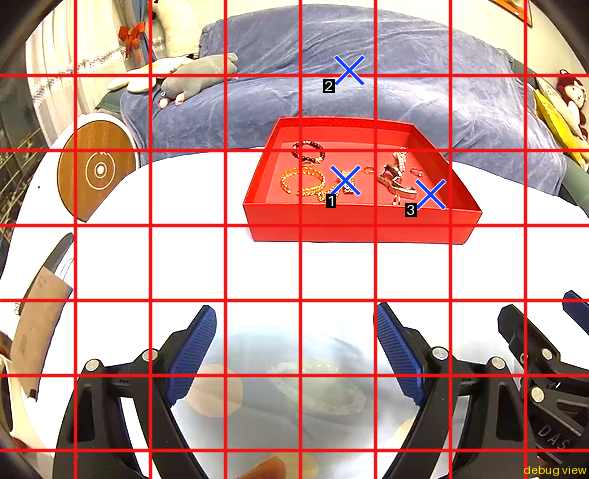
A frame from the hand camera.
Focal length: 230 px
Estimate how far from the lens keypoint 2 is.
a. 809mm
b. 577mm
a
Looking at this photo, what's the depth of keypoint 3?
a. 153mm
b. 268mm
b
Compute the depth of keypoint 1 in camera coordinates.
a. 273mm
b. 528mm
a
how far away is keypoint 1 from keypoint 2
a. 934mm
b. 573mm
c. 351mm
a
